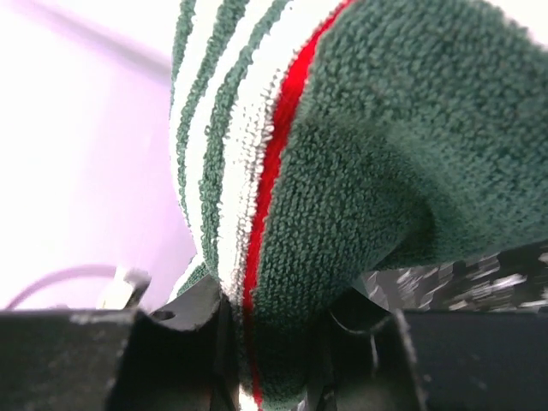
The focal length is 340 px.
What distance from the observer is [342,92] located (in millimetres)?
62

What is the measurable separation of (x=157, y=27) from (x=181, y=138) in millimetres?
752

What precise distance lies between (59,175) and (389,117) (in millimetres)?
828

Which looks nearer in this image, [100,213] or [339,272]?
[339,272]

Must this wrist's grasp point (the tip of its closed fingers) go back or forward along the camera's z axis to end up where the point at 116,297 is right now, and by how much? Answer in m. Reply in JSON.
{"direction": "forward", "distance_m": 0.236}

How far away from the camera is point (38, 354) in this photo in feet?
0.104

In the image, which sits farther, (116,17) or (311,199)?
(116,17)

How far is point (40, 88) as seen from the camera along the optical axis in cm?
71.3

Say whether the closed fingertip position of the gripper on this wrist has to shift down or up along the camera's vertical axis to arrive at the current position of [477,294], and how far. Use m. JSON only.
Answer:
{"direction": "down", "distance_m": 0.070}

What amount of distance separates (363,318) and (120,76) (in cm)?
89.8

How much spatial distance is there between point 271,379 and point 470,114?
84 mm

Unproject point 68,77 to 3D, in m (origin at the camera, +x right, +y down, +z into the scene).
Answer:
(-0.467, -0.295, 0.743)

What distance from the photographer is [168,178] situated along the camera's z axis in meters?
0.845

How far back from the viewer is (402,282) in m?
0.426

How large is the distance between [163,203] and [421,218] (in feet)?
2.670

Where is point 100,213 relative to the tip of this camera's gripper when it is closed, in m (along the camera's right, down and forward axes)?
(-0.402, -0.009, 0.612)

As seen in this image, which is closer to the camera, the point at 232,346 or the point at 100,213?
the point at 232,346

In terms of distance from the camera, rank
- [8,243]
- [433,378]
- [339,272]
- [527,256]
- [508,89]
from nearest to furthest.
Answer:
[433,378] < [508,89] < [339,272] < [527,256] < [8,243]

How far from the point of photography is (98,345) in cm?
3.2

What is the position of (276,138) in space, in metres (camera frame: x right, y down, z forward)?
(0.000, -0.014, 0.066)

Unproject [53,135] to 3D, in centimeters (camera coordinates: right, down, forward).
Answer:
(-48.7, -16.0, 72.2)

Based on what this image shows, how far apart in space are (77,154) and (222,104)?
2.653ft

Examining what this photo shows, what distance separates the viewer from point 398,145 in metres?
0.070

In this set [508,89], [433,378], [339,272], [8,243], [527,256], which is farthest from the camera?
[8,243]

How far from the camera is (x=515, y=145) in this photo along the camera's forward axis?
0.217 ft

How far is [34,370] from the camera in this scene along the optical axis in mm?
31

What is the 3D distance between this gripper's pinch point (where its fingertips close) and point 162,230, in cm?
73.6
